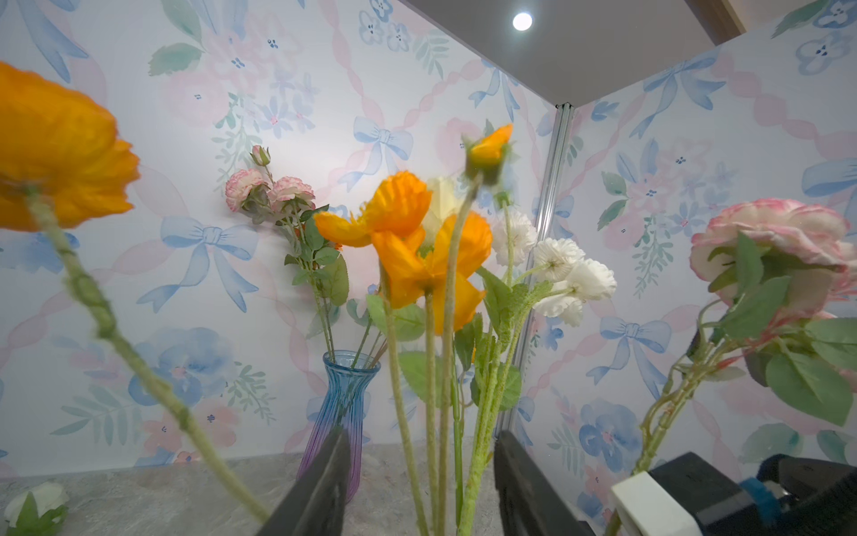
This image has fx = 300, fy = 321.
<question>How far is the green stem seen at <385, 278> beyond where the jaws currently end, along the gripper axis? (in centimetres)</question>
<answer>Estimated 5.3 centimetres.</answer>
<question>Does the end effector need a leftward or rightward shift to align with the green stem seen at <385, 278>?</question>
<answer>Going by the photo, left.</answer>
